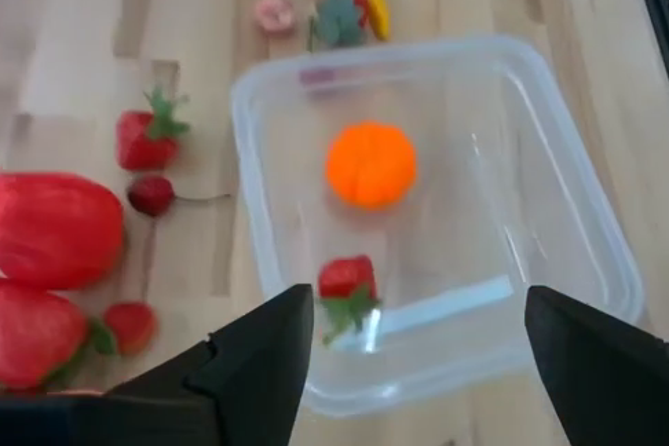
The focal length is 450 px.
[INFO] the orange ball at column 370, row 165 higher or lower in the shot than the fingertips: higher
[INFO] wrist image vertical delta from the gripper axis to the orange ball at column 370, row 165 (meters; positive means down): -0.004
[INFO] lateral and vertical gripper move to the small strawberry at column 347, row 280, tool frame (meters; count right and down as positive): [-0.028, 0.048]
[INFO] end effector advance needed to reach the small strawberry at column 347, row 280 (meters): 0.107
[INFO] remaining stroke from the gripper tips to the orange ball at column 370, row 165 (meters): 0.139
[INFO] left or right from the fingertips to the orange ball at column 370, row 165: left
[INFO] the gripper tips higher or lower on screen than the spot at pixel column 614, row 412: higher
